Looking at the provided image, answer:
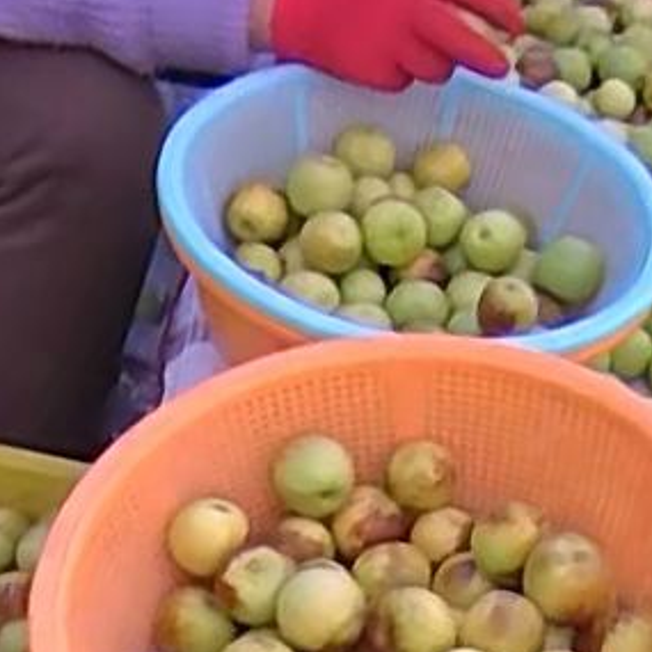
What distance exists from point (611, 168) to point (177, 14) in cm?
29.0

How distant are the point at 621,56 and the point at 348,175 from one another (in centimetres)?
33.4

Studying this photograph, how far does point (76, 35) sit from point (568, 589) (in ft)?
1.654

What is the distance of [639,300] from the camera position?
68.2 centimetres

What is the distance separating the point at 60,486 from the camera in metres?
0.855

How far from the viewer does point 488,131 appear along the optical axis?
0.861 metres

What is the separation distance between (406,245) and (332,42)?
0.523 feet

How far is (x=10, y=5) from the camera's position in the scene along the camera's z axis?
2.866 ft

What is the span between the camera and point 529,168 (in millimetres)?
865

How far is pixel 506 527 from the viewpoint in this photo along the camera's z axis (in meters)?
0.571

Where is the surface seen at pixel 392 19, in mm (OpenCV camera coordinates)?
(39, -178, 820)

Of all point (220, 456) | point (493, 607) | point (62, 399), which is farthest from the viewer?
point (62, 399)

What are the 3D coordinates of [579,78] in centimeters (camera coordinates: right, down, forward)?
(19.7, -19.1, 108.4)

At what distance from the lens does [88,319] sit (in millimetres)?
935

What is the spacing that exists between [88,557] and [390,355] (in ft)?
0.545

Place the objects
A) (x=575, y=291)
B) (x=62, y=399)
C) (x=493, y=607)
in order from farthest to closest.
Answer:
1. (x=62, y=399)
2. (x=575, y=291)
3. (x=493, y=607)

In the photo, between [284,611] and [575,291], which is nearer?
[284,611]

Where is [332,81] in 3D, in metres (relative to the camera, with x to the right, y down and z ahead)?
(0.004, -0.144, 0.830)

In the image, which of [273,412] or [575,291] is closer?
[273,412]

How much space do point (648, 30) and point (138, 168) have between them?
1.424ft

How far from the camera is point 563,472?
635mm

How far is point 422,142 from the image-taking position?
858 millimetres

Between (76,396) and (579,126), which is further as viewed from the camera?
(76,396)
